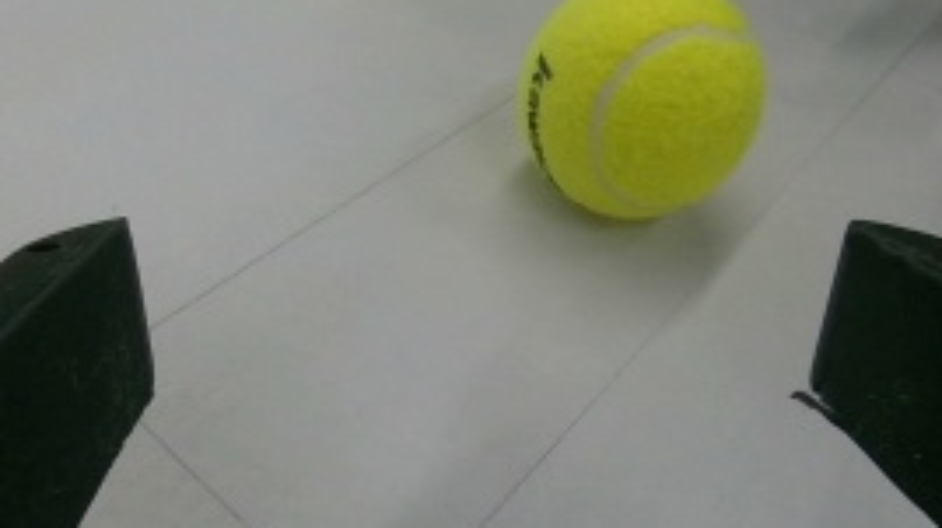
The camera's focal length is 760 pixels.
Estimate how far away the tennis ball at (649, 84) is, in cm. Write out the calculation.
Actual span: about 6.3 cm
Edges: (553, 181), (731, 3)
Span in pixels = sqrt((731 - 553)^2 + (181 - 3)^2) = 252 px
Distance = focal length * actual span / span in pixels = 760 * 6.3 / 252 = 19.0 cm
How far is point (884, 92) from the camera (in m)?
0.298
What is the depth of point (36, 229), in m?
0.202
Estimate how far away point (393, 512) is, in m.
0.159
